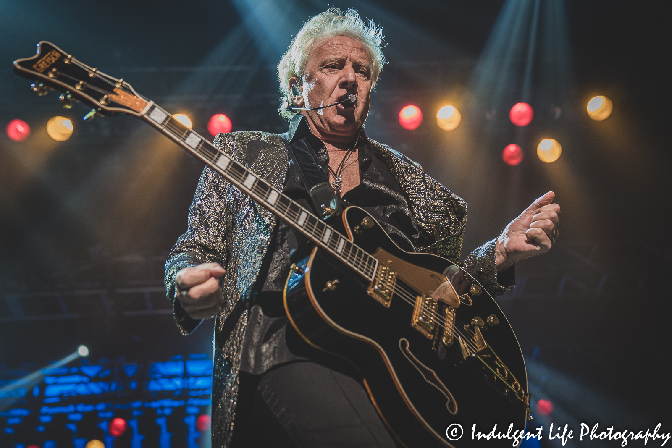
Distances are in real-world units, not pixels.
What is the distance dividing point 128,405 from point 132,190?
3845 mm

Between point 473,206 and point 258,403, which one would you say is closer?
point 258,403

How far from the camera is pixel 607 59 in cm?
702

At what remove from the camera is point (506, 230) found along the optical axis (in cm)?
211

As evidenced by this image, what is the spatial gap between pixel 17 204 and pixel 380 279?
8792 millimetres

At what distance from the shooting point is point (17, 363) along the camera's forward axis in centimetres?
797

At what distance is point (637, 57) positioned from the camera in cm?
693

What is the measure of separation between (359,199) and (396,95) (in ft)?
18.0

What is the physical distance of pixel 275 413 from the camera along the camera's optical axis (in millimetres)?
1503

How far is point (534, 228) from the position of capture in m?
1.91

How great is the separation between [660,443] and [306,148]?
311 inches

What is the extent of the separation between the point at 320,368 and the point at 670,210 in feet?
34.0

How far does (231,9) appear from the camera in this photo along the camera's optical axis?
625cm

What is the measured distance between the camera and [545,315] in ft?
29.7

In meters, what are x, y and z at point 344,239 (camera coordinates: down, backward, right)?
(0.06, -1.60, 0.03)

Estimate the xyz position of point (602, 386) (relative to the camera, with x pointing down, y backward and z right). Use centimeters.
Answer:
(315, -808, 517)

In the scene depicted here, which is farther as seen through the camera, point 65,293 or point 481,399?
point 65,293

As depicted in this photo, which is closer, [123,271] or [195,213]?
[195,213]

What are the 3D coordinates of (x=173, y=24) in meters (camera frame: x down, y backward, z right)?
(-3.06, -6.42, -2.50)

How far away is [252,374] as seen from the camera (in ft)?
5.04

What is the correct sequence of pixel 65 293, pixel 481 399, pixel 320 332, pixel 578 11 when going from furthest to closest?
pixel 65 293, pixel 578 11, pixel 481 399, pixel 320 332

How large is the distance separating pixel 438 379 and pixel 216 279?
0.91 meters

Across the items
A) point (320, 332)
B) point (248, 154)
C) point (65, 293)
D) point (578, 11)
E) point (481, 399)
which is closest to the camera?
point (320, 332)
